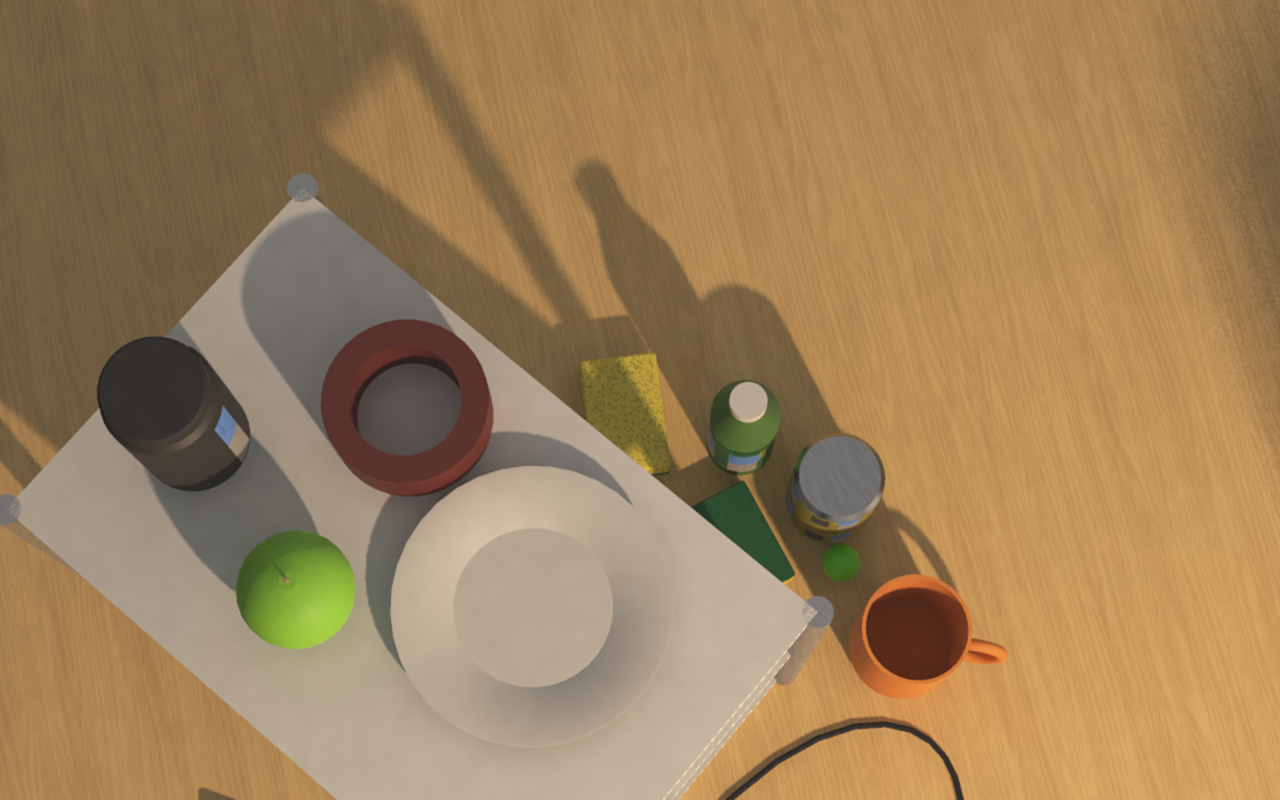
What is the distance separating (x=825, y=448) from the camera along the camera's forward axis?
1785mm

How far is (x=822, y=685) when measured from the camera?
1.85 metres

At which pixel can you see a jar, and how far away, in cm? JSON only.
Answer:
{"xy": [173, 413], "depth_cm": 138.4}

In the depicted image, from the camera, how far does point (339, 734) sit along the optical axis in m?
1.48

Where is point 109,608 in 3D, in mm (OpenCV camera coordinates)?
(-448, 176, 1865)

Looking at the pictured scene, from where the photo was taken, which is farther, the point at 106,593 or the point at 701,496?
the point at 701,496

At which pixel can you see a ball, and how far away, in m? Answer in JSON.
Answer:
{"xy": [841, 562], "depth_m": 1.843}

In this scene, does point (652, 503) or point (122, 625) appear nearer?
point (652, 503)

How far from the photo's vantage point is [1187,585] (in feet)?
6.14

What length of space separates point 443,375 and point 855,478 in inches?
15.77

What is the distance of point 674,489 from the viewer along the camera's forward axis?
6.199 ft

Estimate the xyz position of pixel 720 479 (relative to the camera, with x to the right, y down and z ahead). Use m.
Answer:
(0.069, 0.068, 1.892)

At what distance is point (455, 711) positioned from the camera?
147.1 cm

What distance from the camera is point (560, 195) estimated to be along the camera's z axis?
1.95 metres

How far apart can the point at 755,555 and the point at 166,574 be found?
0.54 meters

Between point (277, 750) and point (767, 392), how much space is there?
0.51 metres

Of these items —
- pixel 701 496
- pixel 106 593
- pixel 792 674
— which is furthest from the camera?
pixel 701 496

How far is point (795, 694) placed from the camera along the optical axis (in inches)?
72.79

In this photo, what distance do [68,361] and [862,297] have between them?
27.26 inches
